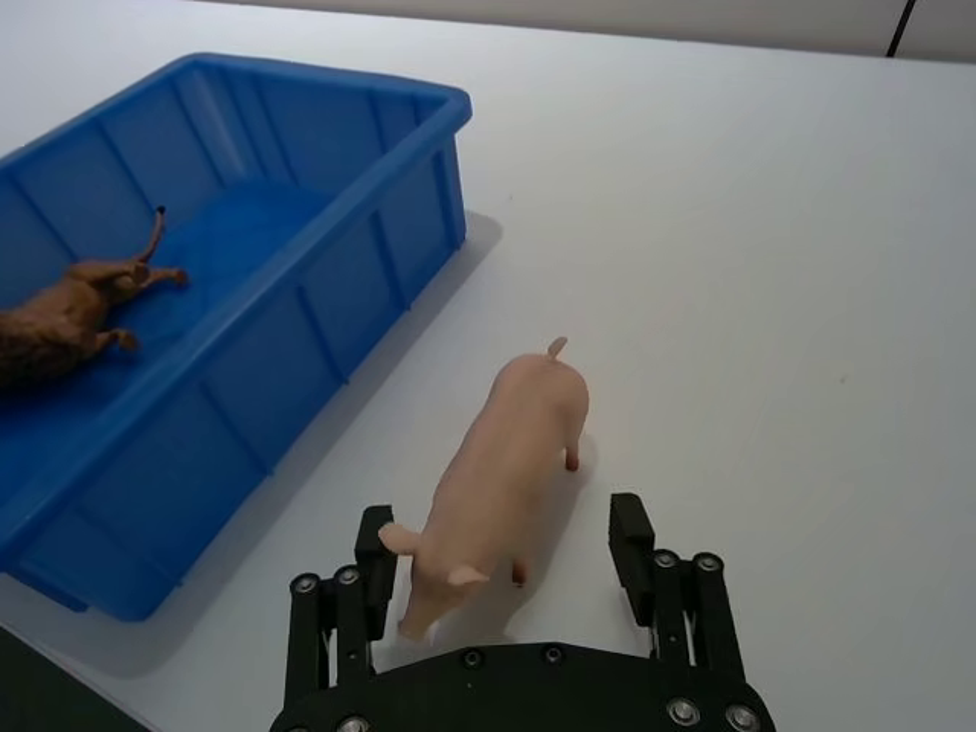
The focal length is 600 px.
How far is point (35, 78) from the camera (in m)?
0.513
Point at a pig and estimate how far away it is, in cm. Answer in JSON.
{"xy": [511, 452], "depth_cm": 16.5}
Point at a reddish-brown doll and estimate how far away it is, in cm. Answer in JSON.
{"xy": [63, 313], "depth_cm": 25.6}
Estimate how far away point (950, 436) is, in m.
0.208
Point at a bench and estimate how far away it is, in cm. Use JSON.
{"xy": [763, 229], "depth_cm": 28.9}
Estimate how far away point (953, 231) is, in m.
0.273
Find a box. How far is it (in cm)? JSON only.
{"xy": [353, 299], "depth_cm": 23.6}
